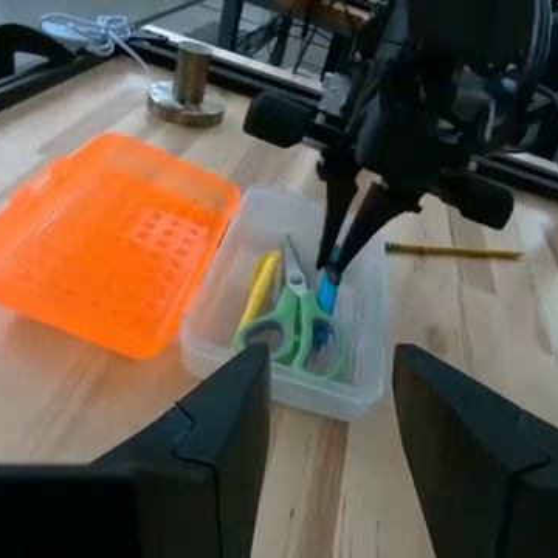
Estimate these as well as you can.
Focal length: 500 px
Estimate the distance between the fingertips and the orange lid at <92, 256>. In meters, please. Approximately 0.309 m.
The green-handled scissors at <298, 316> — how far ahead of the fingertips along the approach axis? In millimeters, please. 235 mm.
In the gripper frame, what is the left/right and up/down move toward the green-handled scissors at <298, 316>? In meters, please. Move 0.007 m left and 0.091 m down.
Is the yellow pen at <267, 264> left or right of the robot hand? Looks like left.
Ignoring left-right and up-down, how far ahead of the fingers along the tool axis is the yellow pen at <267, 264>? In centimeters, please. 29.2 cm forward.
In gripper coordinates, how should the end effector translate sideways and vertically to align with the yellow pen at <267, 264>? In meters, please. Go 0.032 m left and 0.069 m down.
